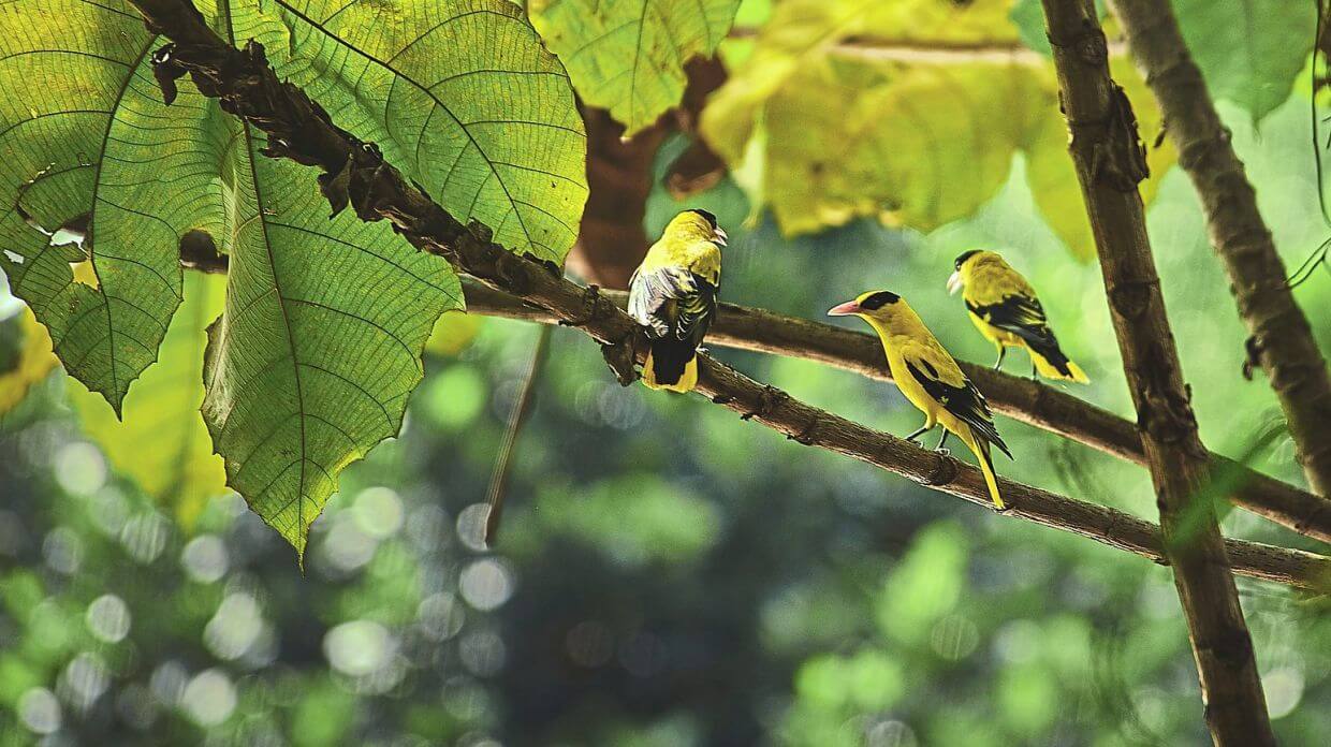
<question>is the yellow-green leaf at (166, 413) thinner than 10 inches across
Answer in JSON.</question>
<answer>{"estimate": true}</answer>
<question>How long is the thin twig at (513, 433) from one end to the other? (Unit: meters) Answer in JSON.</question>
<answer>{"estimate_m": 0.211}</answer>
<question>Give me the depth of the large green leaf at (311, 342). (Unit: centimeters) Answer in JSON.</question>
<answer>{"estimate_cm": 141.9}</answer>
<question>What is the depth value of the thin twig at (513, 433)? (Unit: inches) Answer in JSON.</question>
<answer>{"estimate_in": 68.2}</answer>
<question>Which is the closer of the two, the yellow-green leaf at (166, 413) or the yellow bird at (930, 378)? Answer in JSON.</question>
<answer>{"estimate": "yellow bird"}</answer>
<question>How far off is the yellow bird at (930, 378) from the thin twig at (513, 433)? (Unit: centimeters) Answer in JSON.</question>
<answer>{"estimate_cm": 40.4}</answer>
